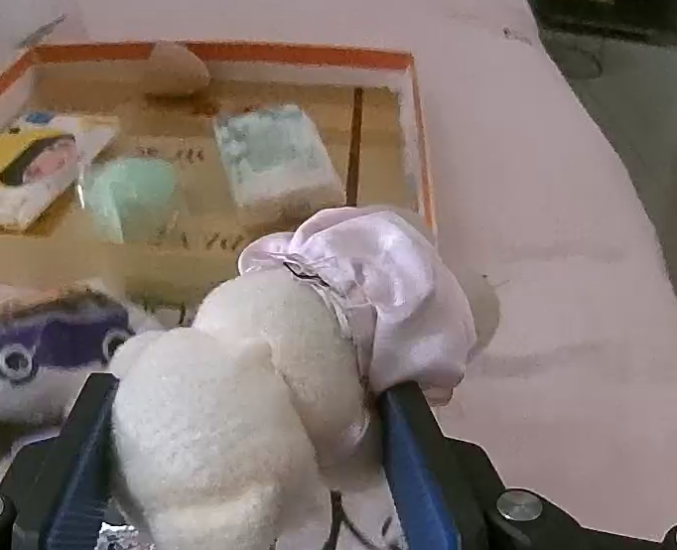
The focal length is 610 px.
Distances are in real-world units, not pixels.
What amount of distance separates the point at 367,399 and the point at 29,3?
66.7 cm

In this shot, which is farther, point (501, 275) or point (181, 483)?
point (501, 275)

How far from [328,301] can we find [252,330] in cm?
1.7

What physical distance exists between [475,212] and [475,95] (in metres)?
0.15

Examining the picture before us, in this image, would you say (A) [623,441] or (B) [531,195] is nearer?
(A) [623,441]

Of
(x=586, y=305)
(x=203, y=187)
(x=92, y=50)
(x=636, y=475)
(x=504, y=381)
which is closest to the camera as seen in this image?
(x=636, y=475)

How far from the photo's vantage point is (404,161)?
36.3 cm

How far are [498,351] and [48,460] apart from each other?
0.698 feet

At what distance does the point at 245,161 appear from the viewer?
1.012ft

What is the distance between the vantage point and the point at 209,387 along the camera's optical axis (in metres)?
0.10

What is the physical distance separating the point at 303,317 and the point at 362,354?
14mm

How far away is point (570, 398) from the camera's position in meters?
0.25

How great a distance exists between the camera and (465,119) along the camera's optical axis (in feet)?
1.38

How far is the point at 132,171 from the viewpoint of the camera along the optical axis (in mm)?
282

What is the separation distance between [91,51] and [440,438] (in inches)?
16.92

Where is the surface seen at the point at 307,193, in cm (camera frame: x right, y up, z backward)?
(-1.5, 4.0, -30.2)

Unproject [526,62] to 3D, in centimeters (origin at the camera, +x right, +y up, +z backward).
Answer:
(17.3, 18.6, -51.0)

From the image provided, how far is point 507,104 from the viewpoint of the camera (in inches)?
17.43

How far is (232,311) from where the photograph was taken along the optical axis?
112 millimetres

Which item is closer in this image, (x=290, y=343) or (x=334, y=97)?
(x=290, y=343)

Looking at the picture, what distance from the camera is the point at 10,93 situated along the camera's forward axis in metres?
0.39

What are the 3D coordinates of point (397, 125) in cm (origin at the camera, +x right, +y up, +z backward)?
(4.0, 9.8, -39.6)

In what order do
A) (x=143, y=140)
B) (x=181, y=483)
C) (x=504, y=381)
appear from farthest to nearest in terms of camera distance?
(x=143, y=140)
(x=504, y=381)
(x=181, y=483)
